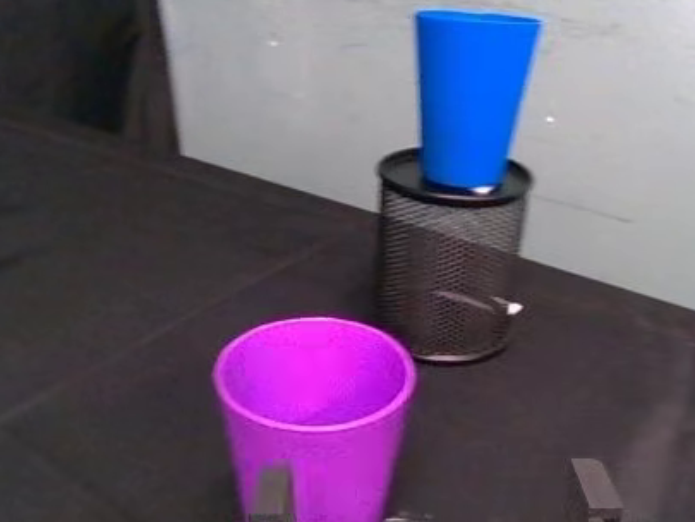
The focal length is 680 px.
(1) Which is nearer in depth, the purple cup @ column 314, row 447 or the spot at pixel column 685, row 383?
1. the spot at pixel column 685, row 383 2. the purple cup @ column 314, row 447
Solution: 2
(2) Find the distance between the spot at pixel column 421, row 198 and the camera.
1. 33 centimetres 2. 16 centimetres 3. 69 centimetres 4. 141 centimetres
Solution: 1
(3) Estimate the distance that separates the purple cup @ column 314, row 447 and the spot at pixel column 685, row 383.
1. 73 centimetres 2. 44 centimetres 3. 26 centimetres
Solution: 3
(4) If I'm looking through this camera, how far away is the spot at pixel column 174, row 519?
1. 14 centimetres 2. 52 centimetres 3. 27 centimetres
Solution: 3
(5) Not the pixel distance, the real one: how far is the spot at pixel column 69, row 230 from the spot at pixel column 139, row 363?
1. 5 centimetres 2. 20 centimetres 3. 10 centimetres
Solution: 2
